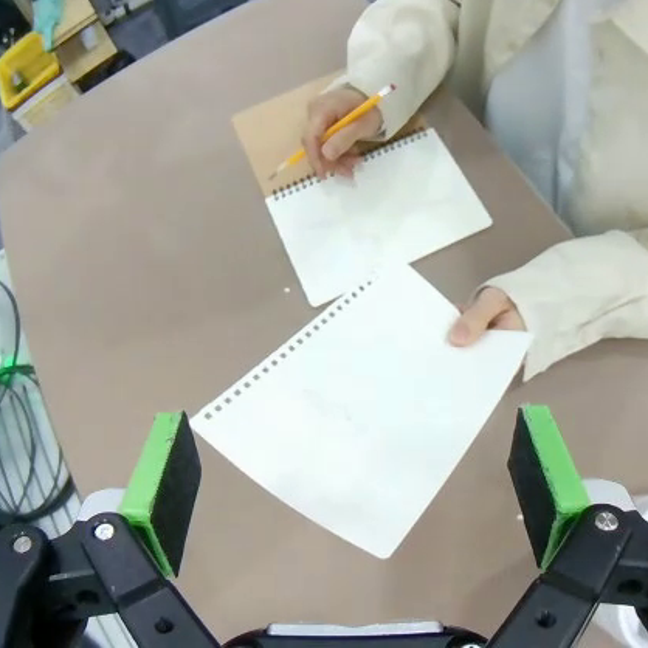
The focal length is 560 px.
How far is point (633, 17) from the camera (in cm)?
39.9
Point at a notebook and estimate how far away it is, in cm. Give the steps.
Position in the image: (410, 205)
Opposite edges: (272, 213), (438, 136)
Size in the image = sqrt((438 - 272)^2 + (213 - 136)^2) = 183 px
Physical size ≈ 20.6 cm
Depth = focal length * physical size / size in the image = 560 * 20.6 / 183 = 63.0 cm
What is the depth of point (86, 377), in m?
0.544
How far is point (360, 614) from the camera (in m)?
0.456
